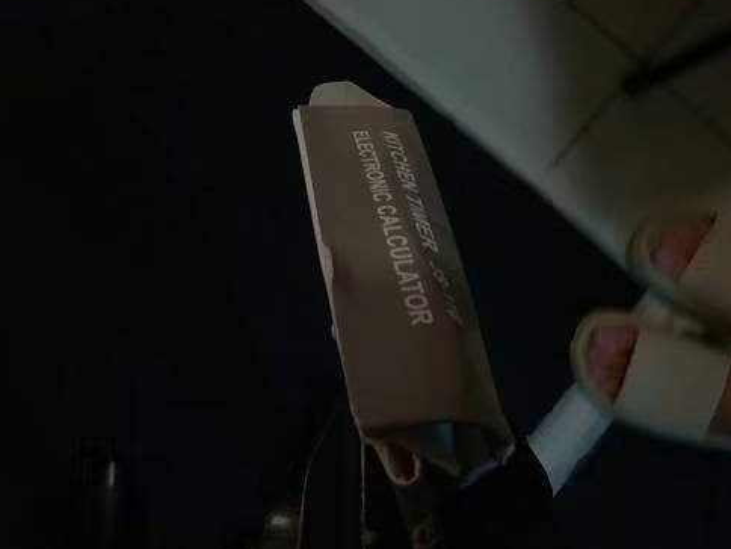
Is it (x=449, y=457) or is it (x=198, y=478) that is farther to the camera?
(x=198, y=478)

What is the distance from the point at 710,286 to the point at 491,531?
2.128ft

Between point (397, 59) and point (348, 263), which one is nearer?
point (348, 263)

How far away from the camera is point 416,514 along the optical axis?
0.066 meters

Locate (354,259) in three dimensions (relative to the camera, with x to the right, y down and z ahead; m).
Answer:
(-0.001, -0.002, 0.077)

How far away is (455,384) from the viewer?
0.225ft

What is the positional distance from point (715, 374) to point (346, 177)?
0.624 meters

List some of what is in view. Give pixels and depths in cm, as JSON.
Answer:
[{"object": "slim grey packet", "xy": [397, 315], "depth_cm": 7.2}]

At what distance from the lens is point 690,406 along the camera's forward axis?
0.597 meters

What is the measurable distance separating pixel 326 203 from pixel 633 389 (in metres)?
0.608

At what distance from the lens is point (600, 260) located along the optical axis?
678 millimetres

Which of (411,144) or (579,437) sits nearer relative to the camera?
(411,144)

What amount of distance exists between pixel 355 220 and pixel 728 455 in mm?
687

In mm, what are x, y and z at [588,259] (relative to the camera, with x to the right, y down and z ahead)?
(246, -17, 678)

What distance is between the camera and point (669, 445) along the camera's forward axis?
628 mm

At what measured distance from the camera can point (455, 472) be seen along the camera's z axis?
6.9 cm

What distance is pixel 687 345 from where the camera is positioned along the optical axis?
615 millimetres

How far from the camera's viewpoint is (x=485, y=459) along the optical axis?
70 mm
